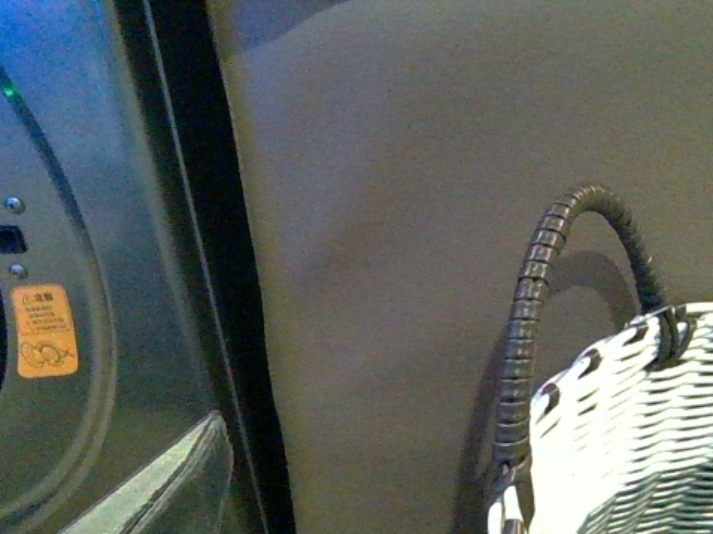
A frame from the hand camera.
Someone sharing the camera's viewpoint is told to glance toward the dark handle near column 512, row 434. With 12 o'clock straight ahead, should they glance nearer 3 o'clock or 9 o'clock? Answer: 3 o'clock
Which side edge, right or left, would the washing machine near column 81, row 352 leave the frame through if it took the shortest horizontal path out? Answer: left
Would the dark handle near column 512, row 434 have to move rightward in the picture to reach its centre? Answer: no
